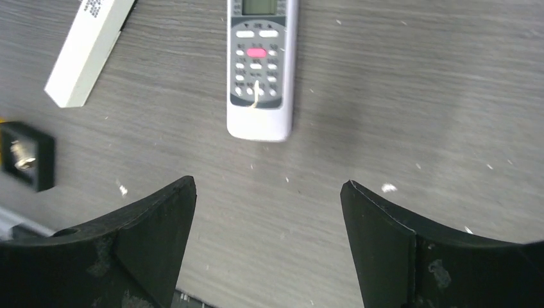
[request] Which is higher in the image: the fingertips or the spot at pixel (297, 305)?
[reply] The fingertips.
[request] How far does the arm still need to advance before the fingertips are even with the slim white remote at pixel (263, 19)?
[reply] 12.6 cm.
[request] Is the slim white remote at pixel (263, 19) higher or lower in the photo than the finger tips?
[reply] Higher.
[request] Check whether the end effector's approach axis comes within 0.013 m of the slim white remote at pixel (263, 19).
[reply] No.
